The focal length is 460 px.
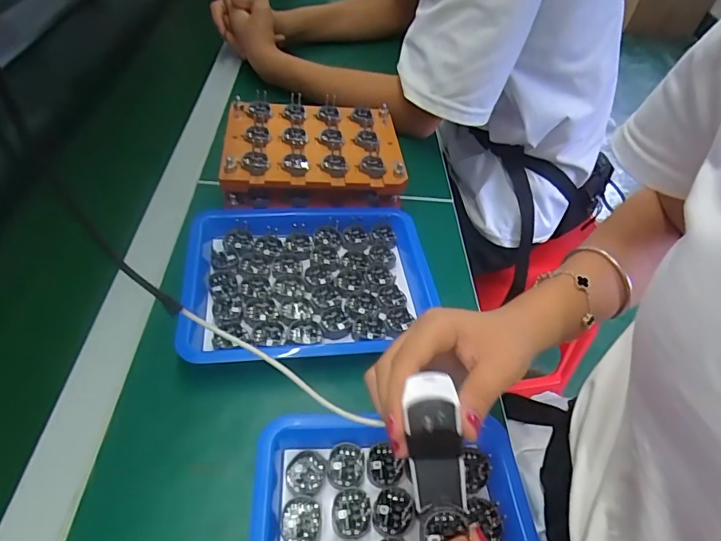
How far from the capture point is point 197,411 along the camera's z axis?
1.112 ft

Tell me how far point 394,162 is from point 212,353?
0.268 meters

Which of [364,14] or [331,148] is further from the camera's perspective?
[364,14]

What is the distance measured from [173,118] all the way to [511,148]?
3.774 feet

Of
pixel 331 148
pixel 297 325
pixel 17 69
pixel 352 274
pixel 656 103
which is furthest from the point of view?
pixel 17 69

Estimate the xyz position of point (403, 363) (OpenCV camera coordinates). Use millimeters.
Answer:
(24, 52, 255)

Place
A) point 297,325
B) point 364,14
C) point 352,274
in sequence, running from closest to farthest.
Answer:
point 297,325, point 352,274, point 364,14

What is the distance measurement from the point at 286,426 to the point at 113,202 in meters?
1.471

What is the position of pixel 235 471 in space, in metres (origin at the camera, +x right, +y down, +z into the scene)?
(-0.085, 0.138, 0.315)

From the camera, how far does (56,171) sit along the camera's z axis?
1.413 meters

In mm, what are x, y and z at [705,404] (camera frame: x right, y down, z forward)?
(131, 51, 174)

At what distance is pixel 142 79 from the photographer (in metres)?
1.344

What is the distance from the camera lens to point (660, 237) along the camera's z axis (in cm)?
33.9

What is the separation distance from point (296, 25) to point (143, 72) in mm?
817

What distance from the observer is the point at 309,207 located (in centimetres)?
48.4

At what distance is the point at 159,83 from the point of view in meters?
1.369

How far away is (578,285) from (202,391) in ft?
0.945

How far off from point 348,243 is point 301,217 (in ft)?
0.176

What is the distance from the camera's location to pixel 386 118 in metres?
0.551

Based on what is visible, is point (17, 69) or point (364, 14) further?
point (17, 69)

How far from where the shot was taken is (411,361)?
0.837 ft

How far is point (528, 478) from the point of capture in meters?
0.327

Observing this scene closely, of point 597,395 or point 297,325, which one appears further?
point 297,325
